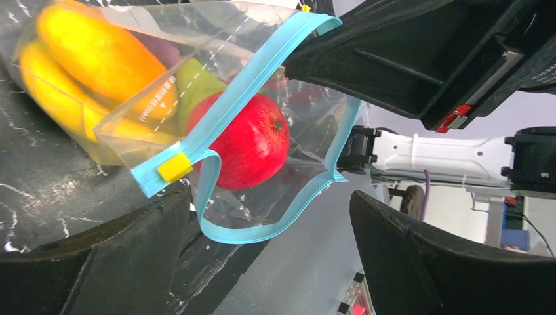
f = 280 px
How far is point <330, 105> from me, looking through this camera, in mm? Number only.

201

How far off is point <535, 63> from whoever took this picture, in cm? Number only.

12.2

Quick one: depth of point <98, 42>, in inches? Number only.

8.6

